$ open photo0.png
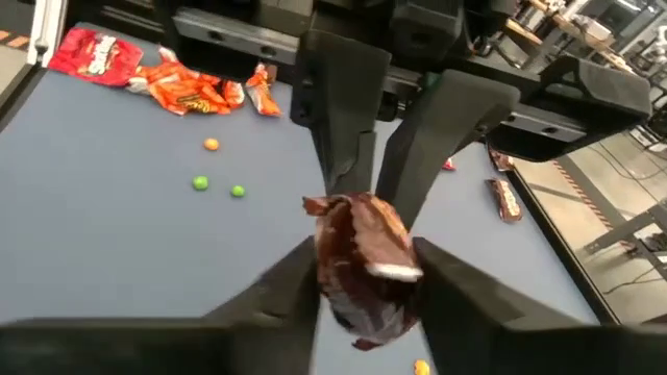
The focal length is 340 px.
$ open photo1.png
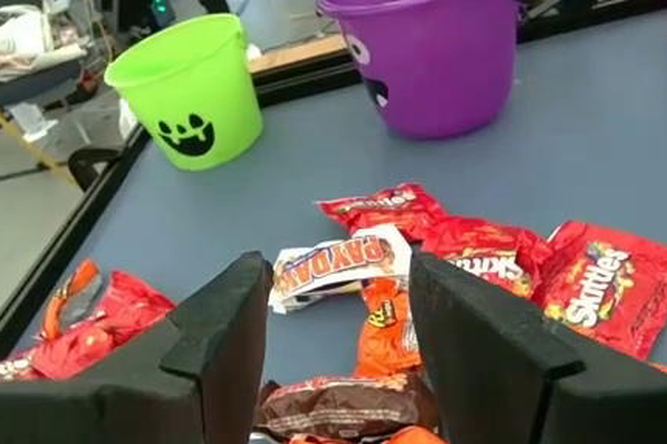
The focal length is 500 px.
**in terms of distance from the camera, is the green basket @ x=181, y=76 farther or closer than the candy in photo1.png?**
farther

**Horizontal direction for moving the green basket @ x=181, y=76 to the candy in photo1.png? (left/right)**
right

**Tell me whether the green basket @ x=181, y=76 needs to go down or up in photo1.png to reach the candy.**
down

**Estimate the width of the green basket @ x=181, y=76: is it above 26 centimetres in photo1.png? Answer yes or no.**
No

